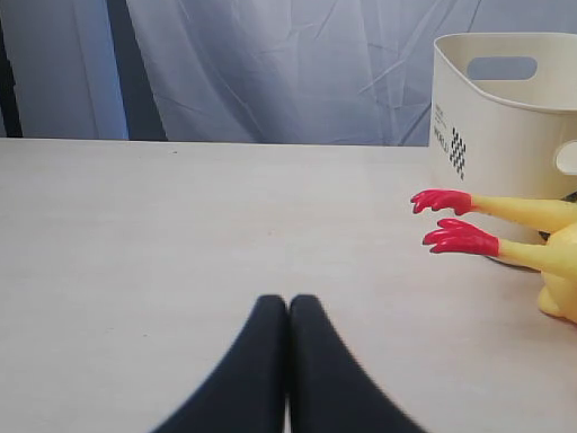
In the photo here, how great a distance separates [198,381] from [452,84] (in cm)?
32.2

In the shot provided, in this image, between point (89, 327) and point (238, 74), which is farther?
point (238, 74)

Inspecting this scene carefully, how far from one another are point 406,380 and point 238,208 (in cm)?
25.6

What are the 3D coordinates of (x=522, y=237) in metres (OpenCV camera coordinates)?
(0.189, 0.016, 0.454)

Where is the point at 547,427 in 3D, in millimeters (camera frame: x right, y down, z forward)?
(152, 123, 338)

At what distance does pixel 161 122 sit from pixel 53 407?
2.359ft

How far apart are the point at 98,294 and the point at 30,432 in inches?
4.96

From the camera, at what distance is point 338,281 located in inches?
18.00

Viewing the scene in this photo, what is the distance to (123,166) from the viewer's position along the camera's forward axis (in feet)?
2.104

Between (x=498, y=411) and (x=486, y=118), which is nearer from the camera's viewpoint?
(x=498, y=411)

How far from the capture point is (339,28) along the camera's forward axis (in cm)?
78.1

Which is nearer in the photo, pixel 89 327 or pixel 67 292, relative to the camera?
pixel 89 327

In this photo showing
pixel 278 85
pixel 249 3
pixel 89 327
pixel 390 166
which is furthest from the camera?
pixel 278 85

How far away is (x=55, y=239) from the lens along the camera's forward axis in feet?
1.678

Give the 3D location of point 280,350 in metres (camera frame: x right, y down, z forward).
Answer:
(-0.001, 0.022, 0.093)

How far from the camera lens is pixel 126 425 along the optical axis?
1.113 feet

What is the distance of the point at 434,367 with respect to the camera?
0.378 metres

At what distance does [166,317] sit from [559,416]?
26.9cm

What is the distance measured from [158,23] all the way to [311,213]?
509 millimetres

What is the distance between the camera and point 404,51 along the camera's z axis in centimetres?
78.5

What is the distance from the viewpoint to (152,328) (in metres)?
0.409

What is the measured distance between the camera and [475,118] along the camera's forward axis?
44.2cm

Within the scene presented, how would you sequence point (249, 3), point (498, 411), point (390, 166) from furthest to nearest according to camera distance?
1. point (249, 3)
2. point (390, 166)
3. point (498, 411)
